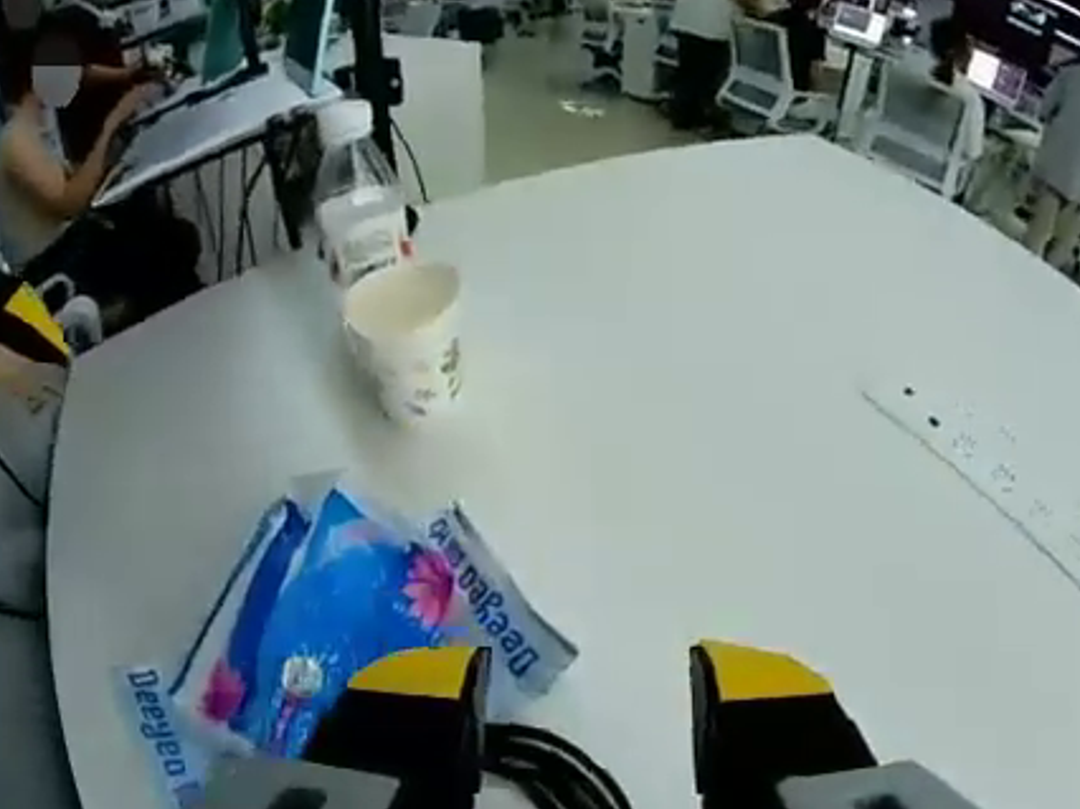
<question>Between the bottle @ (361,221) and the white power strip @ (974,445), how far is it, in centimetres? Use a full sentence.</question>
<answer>The estimated distance from the bottle @ (361,221) to the white power strip @ (974,445) is 44.8 centimetres.</answer>
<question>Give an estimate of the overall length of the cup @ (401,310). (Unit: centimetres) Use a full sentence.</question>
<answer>In the real world, the longest dimension of the cup @ (401,310) is about 9.7 centimetres.</answer>
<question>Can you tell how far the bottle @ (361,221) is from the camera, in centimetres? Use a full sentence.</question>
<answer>Measured from the camera, the bottle @ (361,221) is 28.4 centimetres away.</answer>
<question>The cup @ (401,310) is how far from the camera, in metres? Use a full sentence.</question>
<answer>The camera is separated from the cup @ (401,310) by 0.285 metres.</answer>
